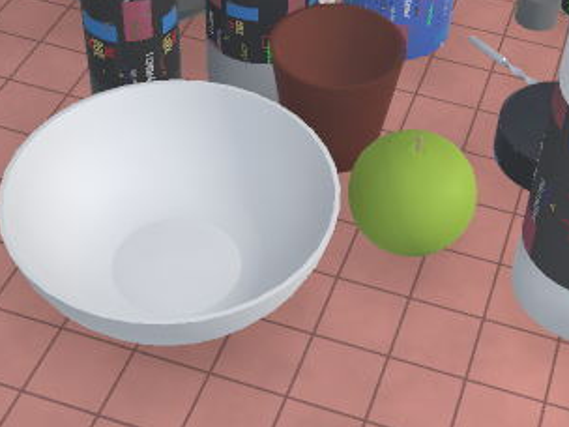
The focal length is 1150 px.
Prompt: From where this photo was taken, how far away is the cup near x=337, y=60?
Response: 760 millimeters

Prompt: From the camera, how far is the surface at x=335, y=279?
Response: 687 millimeters

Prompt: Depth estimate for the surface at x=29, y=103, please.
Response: 787 millimeters

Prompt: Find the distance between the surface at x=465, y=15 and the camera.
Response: 868 millimeters

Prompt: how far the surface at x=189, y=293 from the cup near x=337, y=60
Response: 193 millimeters

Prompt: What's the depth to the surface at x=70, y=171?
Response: 694 millimeters

